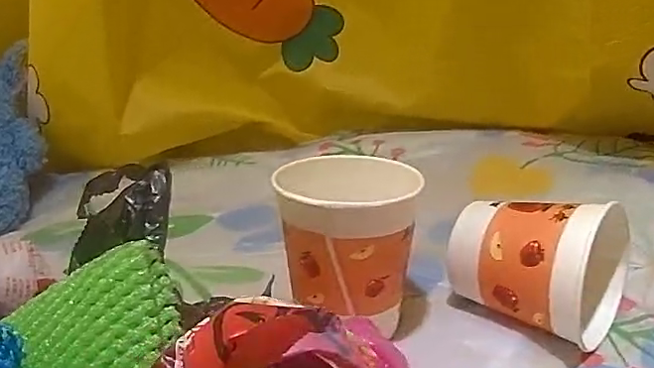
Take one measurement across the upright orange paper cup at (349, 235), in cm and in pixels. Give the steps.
Physical size ≈ 5.9 cm
Endpoints: (281, 223), (411, 247)
Apparent size = √((411 - 281)² + (247 - 223)²) = 132 px
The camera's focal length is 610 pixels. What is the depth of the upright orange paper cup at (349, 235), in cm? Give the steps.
Depth = focal length × physical size / apparent size = 610 × 5.9 / 132 = 27.3 cm
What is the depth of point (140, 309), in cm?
22.1
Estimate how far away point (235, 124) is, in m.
0.522
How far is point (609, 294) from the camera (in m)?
0.282
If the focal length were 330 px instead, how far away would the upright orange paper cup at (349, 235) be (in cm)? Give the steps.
Depth = focal length × physical size / apparent size = 330 × 5.9 / 132 = 14.8 cm
